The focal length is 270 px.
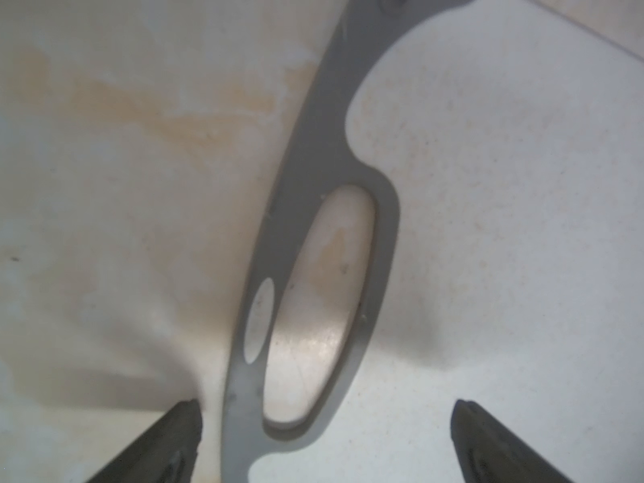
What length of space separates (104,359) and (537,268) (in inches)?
5.86

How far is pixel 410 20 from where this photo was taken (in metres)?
0.070

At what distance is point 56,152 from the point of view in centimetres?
6.2

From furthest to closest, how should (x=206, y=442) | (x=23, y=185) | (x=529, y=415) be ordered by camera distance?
(x=529, y=415)
(x=206, y=442)
(x=23, y=185)

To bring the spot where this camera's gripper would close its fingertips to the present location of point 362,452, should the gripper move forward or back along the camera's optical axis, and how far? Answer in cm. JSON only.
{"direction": "forward", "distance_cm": 1.8}

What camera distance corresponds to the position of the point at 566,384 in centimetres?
12.6

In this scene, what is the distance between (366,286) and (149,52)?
81 mm

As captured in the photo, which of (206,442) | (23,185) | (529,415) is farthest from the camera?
(529,415)

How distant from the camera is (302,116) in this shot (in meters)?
0.071

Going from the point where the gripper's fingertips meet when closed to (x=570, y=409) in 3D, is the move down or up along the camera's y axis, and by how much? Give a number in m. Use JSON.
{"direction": "down", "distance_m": 0.024}

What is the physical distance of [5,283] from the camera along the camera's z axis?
0.222 feet

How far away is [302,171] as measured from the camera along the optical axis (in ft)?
0.245

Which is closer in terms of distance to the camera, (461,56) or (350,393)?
(461,56)

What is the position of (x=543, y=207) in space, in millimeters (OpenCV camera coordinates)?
(75, -11, 94)

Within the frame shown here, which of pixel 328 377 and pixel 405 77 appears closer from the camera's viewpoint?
pixel 405 77

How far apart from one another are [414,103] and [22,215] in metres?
0.104

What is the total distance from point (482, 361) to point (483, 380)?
10 millimetres

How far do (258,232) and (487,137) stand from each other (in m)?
0.073

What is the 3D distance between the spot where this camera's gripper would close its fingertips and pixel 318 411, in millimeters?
11

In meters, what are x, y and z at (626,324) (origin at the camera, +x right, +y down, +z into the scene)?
(0.134, 0.034, 0.122)

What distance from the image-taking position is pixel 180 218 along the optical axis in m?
0.072

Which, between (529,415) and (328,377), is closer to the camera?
(328,377)

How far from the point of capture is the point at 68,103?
0.198 ft

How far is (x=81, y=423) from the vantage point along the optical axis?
0.275 ft

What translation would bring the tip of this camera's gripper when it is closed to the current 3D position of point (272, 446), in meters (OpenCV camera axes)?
(-0.016, 0.021, 0.008)

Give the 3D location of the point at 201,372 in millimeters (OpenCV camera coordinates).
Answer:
(-40, 41, 87)

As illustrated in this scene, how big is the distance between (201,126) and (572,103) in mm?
109
